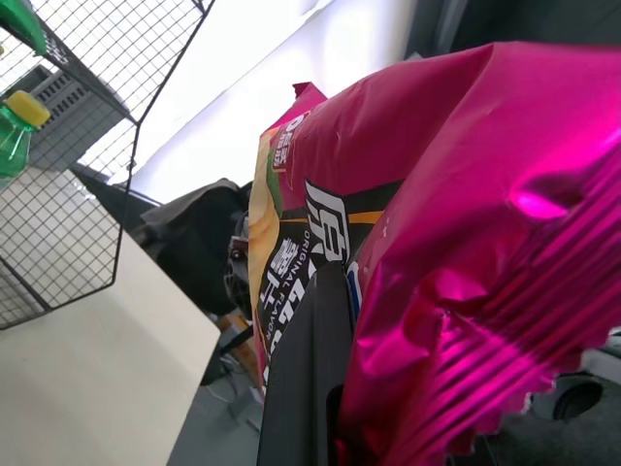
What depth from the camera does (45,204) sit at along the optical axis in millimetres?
563

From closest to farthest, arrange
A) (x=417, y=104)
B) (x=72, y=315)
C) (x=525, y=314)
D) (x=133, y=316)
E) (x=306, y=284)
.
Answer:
(x=525, y=314) < (x=417, y=104) < (x=306, y=284) < (x=72, y=315) < (x=133, y=316)

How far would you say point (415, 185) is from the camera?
68 millimetres

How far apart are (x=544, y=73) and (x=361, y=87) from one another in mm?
46

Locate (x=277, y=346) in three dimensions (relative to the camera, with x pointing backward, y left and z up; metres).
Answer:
(-0.078, 0.006, -0.023)

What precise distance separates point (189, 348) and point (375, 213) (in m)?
0.608

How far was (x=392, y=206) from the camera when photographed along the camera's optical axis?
74mm

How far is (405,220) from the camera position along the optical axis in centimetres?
6.6

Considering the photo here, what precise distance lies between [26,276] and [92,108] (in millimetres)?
316

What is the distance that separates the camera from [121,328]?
49.8cm

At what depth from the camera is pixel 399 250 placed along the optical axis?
6.4cm

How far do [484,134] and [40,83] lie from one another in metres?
0.752

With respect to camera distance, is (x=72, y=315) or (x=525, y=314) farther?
(x=72, y=315)

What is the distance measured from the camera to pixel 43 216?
0.534 meters

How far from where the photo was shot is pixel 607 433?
0.191m

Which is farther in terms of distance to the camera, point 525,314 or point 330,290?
point 330,290

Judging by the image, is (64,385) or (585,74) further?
(64,385)

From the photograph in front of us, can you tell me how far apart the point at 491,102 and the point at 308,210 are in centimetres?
7.0

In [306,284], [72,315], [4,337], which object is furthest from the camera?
[72,315]

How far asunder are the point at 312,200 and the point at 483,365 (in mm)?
75

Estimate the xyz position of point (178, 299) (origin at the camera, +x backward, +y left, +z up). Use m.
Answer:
(-0.744, 0.256, -0.123)

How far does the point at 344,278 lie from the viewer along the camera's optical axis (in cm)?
8.7

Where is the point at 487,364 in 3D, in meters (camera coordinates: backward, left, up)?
(-0.055, -0.026, -0.019)
